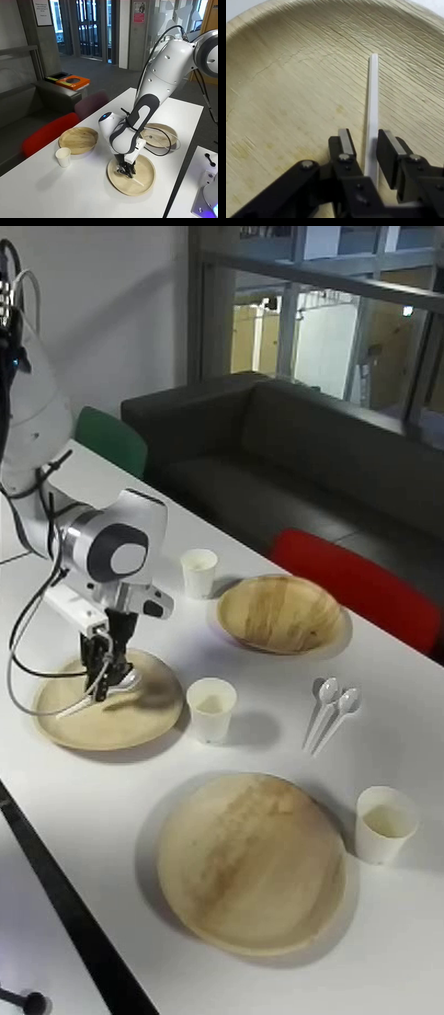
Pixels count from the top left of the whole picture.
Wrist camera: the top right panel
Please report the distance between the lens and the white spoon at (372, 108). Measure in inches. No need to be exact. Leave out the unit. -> 8
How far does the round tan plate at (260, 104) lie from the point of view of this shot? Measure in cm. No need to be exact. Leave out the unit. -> 19
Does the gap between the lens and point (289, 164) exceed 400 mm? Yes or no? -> no
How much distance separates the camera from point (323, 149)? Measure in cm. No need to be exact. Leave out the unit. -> 20
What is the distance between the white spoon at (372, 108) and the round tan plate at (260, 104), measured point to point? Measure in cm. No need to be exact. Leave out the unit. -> 8
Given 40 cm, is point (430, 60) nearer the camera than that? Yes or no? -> yes
